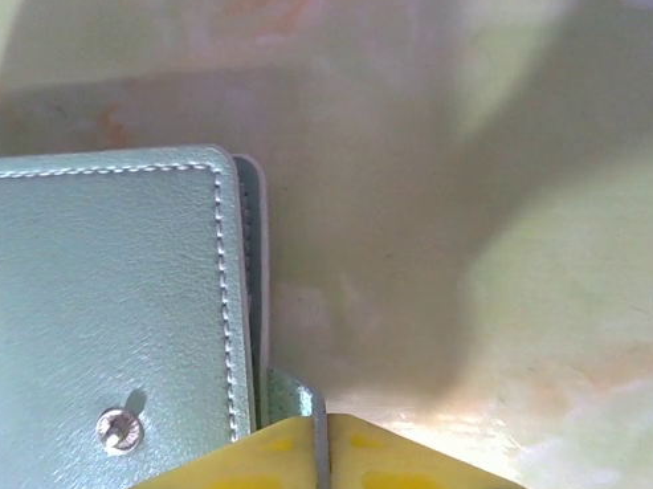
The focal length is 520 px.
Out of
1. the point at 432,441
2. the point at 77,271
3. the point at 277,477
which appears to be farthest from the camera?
the point at 432,441

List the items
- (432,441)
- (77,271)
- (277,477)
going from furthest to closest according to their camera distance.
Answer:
(432,441) → (77,271) → (277,477)

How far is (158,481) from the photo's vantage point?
68 mm

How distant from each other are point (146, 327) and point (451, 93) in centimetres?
7.1

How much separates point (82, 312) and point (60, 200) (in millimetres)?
20

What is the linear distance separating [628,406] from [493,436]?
0.088 feet

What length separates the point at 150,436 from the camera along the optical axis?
9.4 cm

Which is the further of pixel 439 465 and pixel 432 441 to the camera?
pixel 432 441

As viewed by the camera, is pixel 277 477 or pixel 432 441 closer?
pixel 277 477

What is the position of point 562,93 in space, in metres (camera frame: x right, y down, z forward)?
(0.043, -0.028, 0.095)

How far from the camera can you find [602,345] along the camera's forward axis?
102 millimetres

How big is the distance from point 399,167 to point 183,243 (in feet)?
0.145

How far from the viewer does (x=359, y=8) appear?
0.098m

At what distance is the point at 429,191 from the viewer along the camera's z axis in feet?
0.335

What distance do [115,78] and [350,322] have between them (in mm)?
72

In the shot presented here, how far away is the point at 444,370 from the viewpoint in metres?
0.109

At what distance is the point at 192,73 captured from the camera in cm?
10.6

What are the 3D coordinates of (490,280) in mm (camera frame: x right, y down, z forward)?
(33, 7, 104)

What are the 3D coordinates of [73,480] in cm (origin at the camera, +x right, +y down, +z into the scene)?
(-4.9, 4.6, 9.8)

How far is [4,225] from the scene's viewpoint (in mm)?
92

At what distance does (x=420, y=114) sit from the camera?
0.100m
